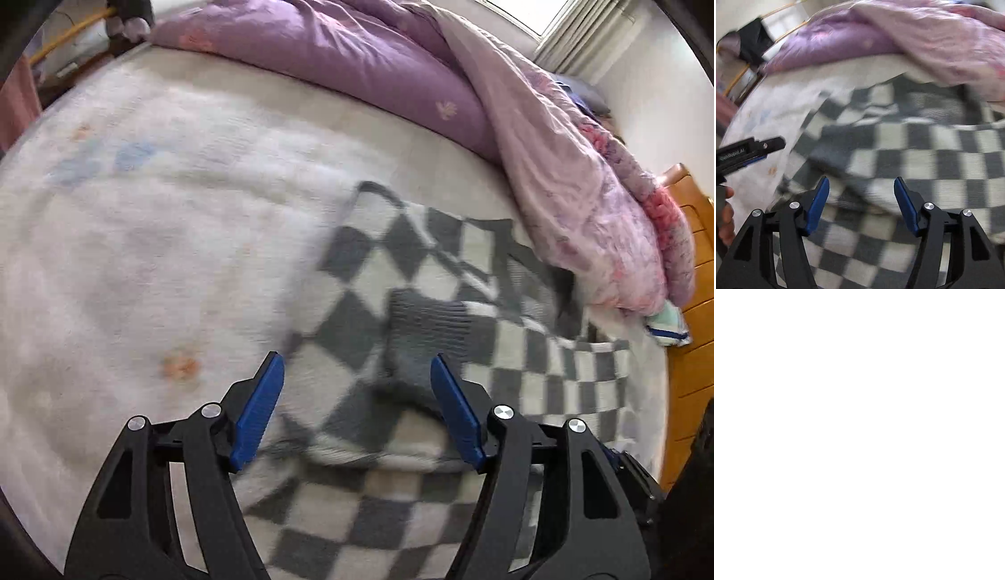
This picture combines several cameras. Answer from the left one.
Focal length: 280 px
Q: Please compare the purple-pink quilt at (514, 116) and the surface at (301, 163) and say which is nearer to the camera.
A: surface at (301, 163)
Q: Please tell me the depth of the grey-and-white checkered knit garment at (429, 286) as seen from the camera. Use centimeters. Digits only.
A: 21
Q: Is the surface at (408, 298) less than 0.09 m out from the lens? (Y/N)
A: N
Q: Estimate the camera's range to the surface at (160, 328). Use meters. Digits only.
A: 0.15
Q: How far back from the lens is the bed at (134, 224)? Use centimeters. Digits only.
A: 17
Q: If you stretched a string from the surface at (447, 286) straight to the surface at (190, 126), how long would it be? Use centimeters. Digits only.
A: 32
